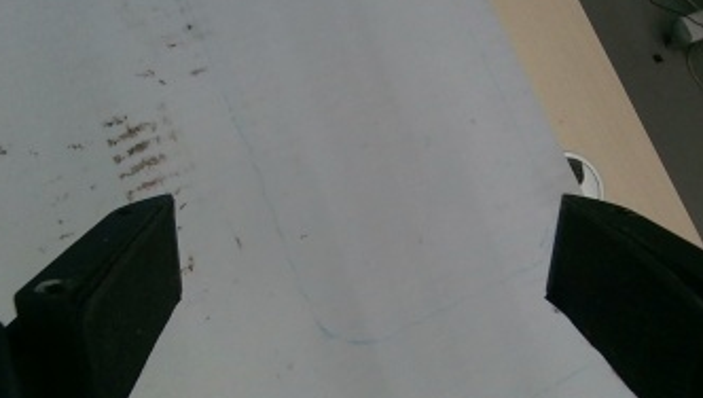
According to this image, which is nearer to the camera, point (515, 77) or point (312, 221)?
point (312, 221)

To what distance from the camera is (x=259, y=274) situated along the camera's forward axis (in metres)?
0.274

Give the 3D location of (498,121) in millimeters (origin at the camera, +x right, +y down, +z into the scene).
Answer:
(100, -53, 323)

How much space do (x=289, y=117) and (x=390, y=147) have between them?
69 mm

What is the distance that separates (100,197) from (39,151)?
4.6 cm

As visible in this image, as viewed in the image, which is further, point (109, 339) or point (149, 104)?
point (149, 104)

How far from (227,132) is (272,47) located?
2.58 inches

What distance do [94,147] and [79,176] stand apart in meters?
0.020

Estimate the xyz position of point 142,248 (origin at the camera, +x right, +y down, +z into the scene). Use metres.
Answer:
(-0.037, 0.009, 0.080)

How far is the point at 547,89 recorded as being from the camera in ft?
1.163

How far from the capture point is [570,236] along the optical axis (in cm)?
9.3

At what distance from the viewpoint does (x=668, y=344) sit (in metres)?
0.071

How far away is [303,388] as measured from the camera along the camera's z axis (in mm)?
269

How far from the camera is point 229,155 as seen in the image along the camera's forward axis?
283mm

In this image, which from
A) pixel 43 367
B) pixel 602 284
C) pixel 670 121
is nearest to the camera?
pixel 43 367

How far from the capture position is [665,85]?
113.7cm

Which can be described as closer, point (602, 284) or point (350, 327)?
point (602, 284)

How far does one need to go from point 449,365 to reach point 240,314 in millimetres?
132

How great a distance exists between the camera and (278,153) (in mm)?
289

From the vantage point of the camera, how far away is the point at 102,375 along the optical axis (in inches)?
2.64

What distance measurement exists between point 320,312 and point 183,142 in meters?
0.134

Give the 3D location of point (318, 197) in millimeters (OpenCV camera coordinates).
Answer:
(-21, -1, 289)

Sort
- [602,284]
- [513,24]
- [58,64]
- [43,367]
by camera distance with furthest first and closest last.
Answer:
[513,24] > [58,64] > [602,284] > [43,367]
